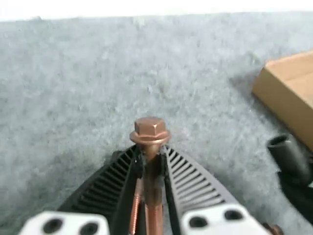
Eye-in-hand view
From the spot at (241, 17) to the copper bolt @ (149, 131) it is 15.6 inches.
From the spot at (190, 181) to the spot at (289, 175) it is 3.5 inches.
From the spot at (17, 22) to the spot at (264, 133) it is 14.9 inches.
From the spot at (32, 69) to the spot at (179, 72) it is 7.2 inches.
In camera coordinates, the copper bolt @ (149, 131) has a depth of 4.2 inches.
